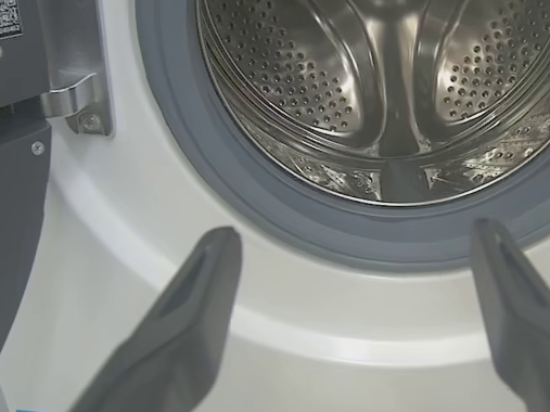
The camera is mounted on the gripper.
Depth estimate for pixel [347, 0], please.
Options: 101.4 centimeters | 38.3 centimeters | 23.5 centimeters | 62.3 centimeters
62.3 centimeters
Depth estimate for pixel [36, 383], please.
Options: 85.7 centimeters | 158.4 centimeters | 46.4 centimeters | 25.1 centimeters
46.4 centimeters
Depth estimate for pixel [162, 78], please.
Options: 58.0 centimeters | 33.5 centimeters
33.5 centimeters
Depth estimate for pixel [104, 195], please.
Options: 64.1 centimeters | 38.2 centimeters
38.2 centimeters
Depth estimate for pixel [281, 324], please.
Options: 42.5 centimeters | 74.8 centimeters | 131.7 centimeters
42.5 centimeters
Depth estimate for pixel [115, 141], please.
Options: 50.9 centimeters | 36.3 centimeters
36.3 centimeters
